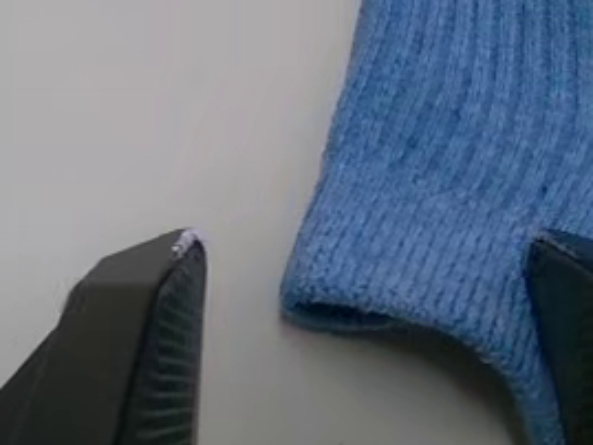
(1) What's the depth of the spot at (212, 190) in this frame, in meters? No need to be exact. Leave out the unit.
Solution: 0.10
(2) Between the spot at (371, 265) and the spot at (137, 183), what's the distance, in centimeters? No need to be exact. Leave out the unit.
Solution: 3
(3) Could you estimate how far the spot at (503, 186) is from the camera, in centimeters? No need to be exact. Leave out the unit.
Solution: 10
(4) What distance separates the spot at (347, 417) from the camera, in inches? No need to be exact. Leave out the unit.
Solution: 4
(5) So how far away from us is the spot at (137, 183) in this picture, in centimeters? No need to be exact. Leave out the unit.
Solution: 10
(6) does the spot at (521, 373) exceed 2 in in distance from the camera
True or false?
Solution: true
